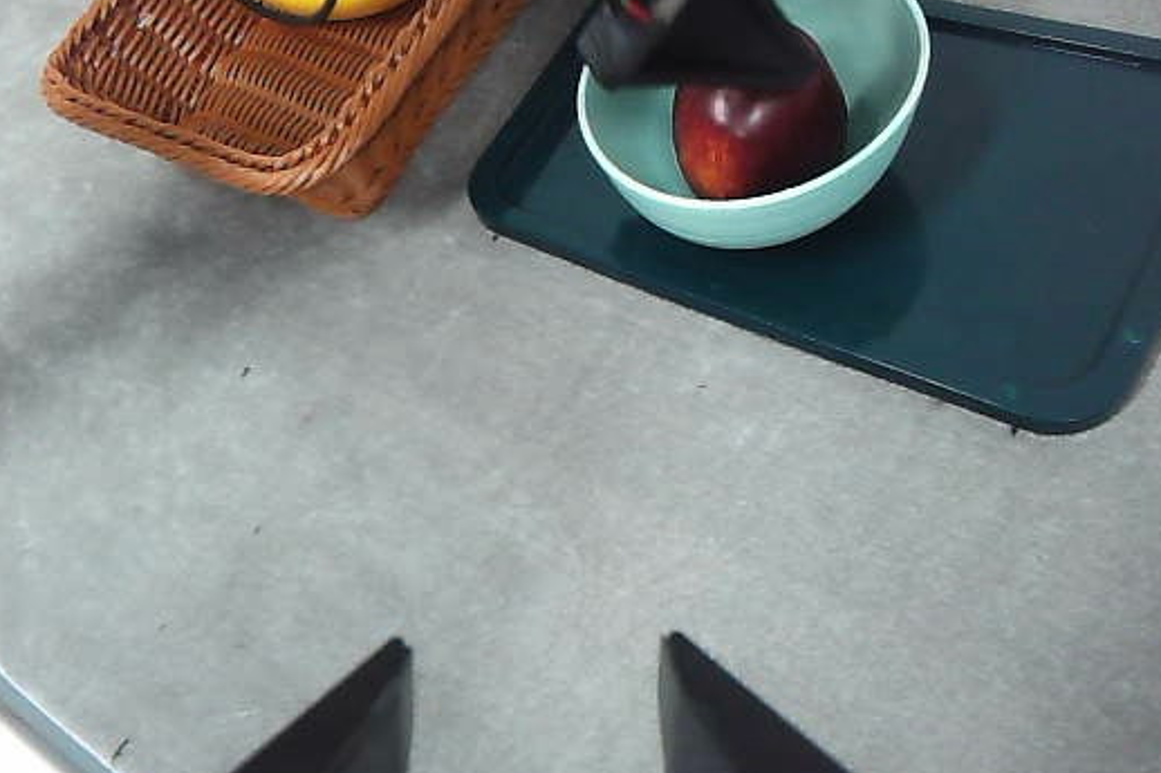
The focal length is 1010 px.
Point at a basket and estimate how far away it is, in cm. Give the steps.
Location: (231, 117)
Edges: (43, 80), (467, 78)
Size in pixels = sqrt((467 - 43)^2 + (80 - 78)^2) = 424 px
Actual size: about 20.0 cm
Depth = focal length * actual size / size in pixels = 1010 * 20.0 / 424 = 47.6 cm
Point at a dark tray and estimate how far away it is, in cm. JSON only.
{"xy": [1009, 274], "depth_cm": 34.9}
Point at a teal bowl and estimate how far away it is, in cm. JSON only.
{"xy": [850, 3], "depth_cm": 36.5}
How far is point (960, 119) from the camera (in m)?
0.384
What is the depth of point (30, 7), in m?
0.629
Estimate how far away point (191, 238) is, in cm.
48.8
